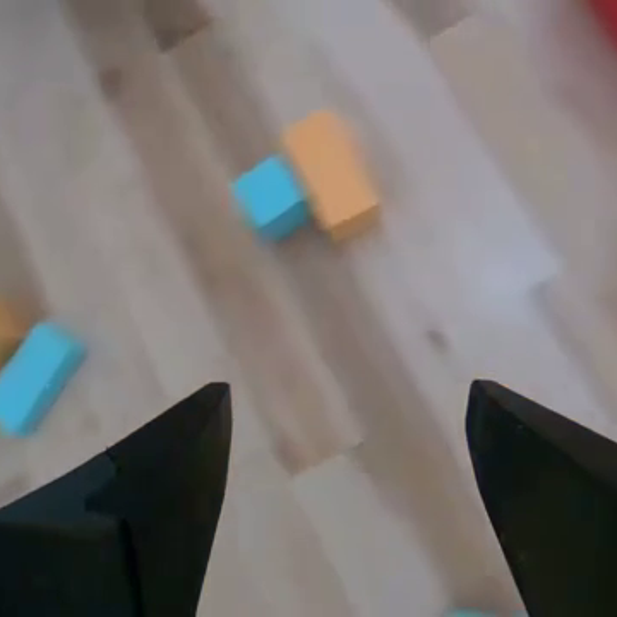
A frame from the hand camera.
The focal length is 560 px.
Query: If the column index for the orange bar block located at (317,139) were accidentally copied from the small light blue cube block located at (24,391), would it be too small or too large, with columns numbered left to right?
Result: too small
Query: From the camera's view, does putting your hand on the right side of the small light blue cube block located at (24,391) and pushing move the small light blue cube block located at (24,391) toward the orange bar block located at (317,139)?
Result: no
